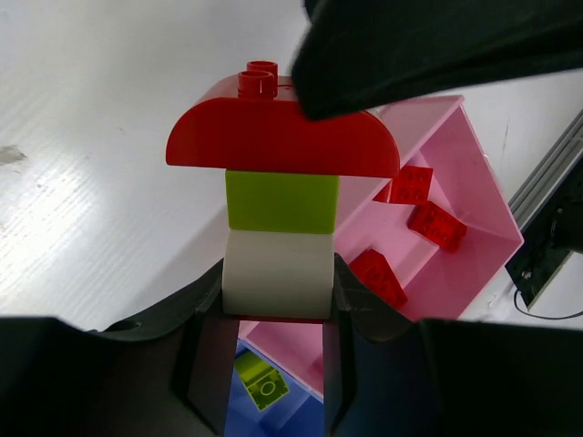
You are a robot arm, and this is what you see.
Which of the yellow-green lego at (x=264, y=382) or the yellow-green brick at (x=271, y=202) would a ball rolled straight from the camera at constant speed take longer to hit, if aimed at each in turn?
the yellow-green lego
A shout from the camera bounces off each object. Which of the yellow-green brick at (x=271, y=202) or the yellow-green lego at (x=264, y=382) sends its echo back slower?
the yellow-green lego
